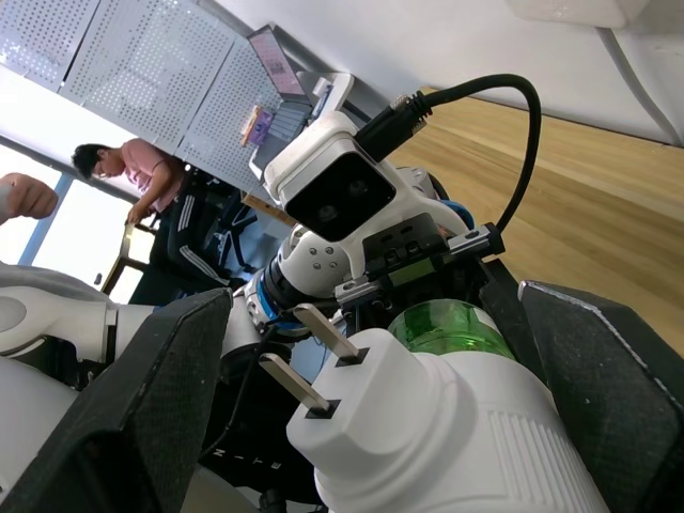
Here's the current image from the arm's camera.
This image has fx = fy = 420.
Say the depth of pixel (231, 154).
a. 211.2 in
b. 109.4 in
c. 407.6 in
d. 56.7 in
d
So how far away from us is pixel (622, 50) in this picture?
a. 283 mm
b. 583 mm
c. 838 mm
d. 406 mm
a
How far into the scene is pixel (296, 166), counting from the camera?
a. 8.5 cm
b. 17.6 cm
b
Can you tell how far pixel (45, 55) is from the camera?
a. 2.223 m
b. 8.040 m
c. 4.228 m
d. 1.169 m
d
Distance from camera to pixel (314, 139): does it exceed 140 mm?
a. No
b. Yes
b
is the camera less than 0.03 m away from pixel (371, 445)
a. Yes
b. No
b
